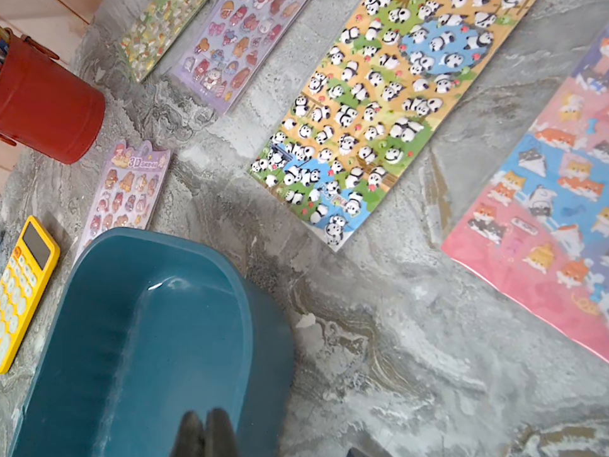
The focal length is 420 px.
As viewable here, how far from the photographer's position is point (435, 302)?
0.760ft

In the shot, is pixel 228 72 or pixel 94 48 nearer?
pixel 228 72

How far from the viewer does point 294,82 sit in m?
0.31

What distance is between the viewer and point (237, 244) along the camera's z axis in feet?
0.98

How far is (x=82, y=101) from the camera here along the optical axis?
41.0 cm

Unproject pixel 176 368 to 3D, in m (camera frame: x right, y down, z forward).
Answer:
(-0.091, 0.091, 0.289)

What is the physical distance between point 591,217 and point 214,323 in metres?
0.20

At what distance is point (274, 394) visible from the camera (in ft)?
0.73

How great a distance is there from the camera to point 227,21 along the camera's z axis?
373 millimetres

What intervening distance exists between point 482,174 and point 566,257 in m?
0.05

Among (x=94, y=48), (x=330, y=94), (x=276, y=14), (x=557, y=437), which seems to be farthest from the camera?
(x=94, y=48)

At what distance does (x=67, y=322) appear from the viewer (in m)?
0.28

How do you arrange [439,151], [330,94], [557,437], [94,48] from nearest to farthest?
[557,437] → [439,151] → [330,94] → [94,48]

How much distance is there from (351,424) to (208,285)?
0.12 m

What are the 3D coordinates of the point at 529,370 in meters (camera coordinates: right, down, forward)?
(0.090, 0.054, 0.208)

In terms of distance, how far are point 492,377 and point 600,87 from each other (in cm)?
13.1

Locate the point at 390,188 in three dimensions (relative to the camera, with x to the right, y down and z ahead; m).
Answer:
(0.045, -0.022, 0.255)

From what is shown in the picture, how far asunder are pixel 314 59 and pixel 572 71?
149 mm

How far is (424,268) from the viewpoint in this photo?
23.8 centimetres

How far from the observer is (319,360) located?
250 millimetres

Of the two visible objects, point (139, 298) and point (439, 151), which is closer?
point (439, 151)

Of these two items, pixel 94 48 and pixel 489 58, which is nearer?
pixel 489 58

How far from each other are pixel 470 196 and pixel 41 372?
0.28 metres
